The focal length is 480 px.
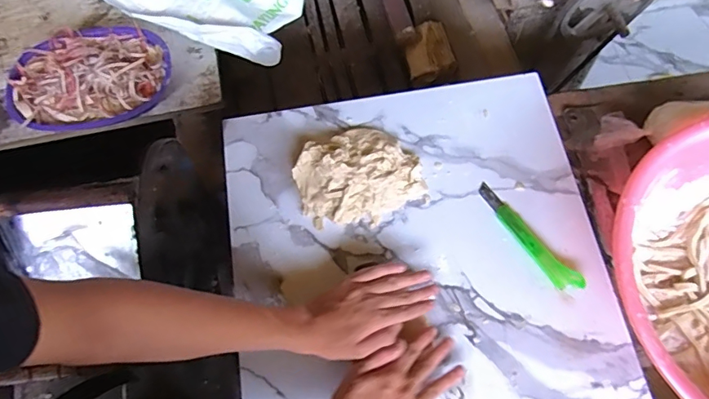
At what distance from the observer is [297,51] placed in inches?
46.54

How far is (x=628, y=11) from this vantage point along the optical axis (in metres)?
0.994

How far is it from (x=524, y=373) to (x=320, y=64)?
2.812 ft

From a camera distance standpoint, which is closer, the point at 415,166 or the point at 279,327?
the point at 279,327

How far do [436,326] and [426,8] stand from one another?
940 mm

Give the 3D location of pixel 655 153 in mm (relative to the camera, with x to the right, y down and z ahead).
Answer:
(375, -57, 591)

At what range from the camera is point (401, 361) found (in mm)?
563

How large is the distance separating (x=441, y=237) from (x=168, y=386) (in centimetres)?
48.5

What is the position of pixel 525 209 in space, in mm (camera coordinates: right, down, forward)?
(240, 13, 670)

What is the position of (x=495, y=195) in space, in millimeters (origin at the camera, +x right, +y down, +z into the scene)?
(200, -6, 677)

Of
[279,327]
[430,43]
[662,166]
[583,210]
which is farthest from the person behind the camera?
[430,43]

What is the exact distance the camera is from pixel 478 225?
662mm

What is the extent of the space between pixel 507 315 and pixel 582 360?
0.344ft

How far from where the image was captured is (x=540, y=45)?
1178mm

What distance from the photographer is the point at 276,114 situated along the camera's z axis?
2.361ft

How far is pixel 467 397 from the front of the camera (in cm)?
59.9

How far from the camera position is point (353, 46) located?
120.9 centimetres

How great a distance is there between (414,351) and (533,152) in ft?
1.108

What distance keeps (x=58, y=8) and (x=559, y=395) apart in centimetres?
118.2

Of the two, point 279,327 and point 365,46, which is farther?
point 365,46

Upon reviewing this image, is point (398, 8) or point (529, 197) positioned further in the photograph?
point (398, 8)

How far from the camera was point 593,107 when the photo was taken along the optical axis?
733 mm

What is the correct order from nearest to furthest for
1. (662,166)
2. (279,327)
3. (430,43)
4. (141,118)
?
(279,327), (662,166), (141,118), (430,43)
